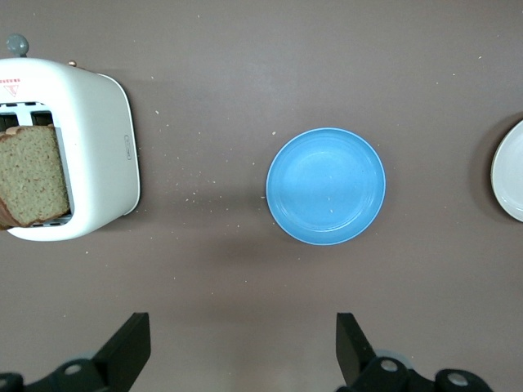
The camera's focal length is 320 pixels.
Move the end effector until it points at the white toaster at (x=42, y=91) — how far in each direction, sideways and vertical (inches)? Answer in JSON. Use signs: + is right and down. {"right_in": -9.6, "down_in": -6.6}
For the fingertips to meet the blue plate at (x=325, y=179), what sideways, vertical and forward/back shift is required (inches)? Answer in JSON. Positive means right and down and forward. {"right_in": 4.5, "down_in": -2.5, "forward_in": 15.1}
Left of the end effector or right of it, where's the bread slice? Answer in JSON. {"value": "left"}
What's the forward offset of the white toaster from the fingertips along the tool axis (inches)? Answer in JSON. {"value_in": 8.3}
